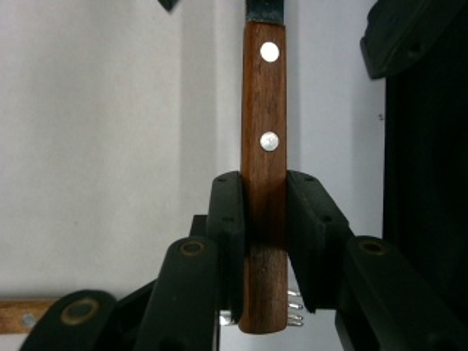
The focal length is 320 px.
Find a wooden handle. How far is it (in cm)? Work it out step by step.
Pixel: (263, 98)
Opposite edges: (241, 177), (285, 177)
Size in pixels = 285 - 241 = 44 px
Physical size ≈ 1.2 cm
Depth = focal length · physical size / size in pixels = 320 · 1.2 / 44 = 8.7 cm
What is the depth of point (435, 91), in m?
0.183
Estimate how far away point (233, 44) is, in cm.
14.6
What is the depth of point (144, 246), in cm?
14.6
